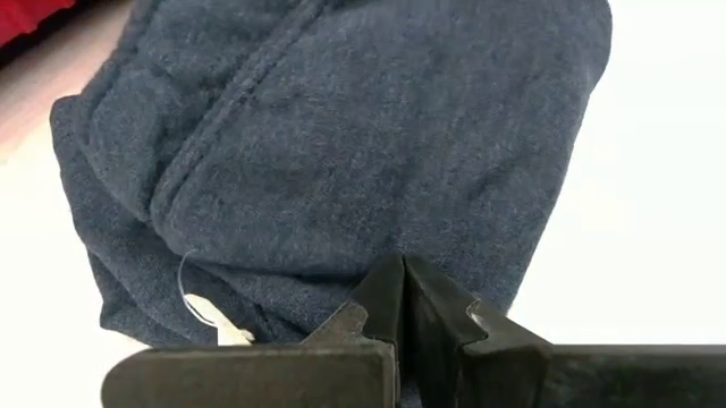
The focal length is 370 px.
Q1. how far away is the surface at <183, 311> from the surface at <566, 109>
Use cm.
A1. 14.4 cm

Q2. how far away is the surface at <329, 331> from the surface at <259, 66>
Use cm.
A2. 10.1 cm

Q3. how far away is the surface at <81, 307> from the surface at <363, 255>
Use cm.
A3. 12.8 cm

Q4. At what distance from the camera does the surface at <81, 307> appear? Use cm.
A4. 15.2 cm

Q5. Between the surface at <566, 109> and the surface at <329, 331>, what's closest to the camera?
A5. the surface at <329, 331>

